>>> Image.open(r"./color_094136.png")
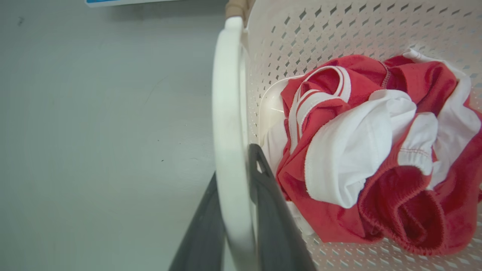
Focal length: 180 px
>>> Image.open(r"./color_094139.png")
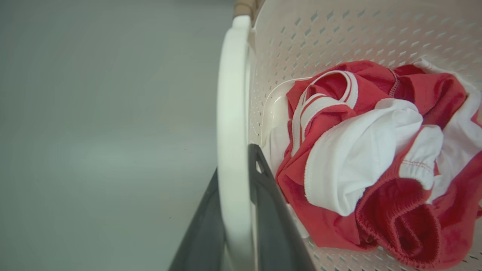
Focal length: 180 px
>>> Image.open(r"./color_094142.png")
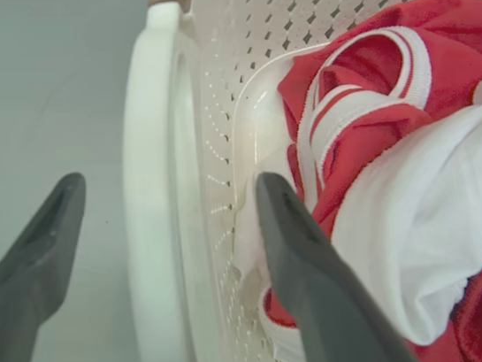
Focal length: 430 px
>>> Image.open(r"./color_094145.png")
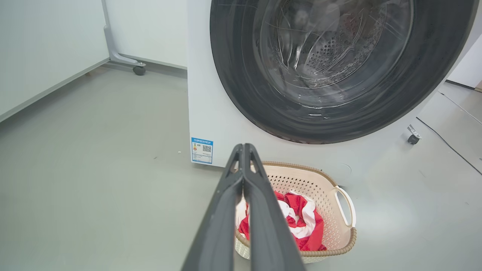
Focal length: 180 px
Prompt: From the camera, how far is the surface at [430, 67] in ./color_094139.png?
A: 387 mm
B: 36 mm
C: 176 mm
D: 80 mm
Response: C: 176 mm

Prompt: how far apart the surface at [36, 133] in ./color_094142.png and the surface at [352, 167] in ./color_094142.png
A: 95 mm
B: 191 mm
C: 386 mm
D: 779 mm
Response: B: 191 mm

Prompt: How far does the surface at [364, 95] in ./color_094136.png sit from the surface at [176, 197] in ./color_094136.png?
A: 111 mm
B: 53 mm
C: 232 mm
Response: C: 232 mm

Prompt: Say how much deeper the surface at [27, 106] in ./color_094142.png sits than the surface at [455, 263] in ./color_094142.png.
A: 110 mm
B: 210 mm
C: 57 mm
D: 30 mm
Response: A: 110 mm

